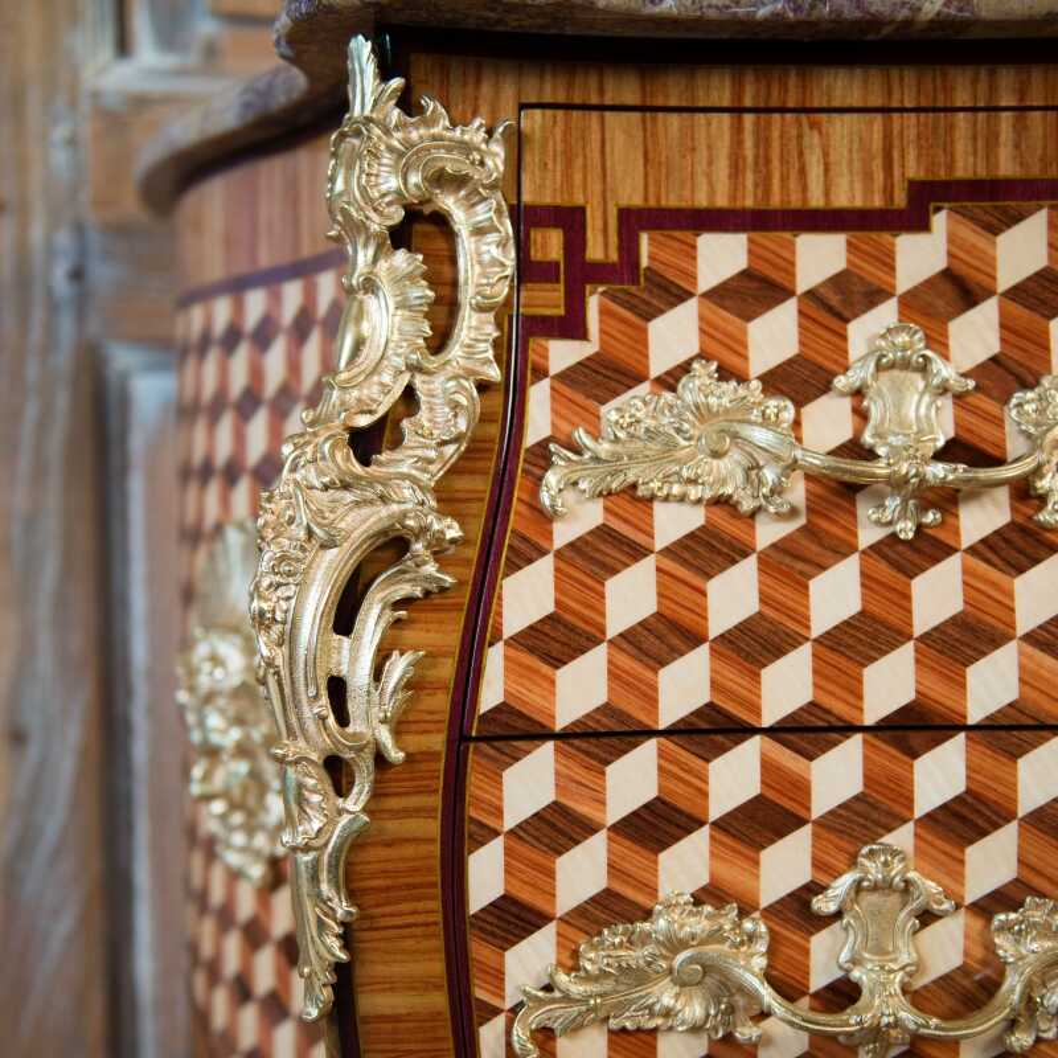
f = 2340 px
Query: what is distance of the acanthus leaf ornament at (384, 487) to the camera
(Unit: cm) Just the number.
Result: 86.3
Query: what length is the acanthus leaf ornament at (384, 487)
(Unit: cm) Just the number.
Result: 34.0
